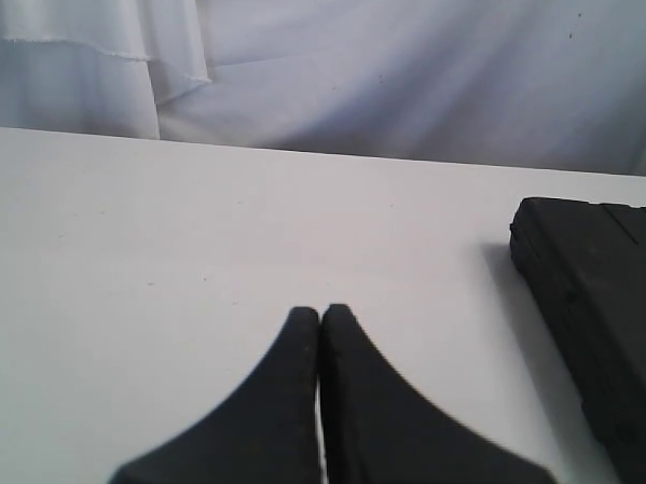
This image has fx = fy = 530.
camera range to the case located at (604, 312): 0.35 metres.
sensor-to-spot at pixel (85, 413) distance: 0.33 metres.
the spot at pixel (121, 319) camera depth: 0.40 metres.
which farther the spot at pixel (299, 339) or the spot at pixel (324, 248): The spot at pixel (324, 248).
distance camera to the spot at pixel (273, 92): 0.83 metres.
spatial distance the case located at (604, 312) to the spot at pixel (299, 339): 0.31 metres.
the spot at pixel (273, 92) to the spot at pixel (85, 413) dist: 0.61 metres.
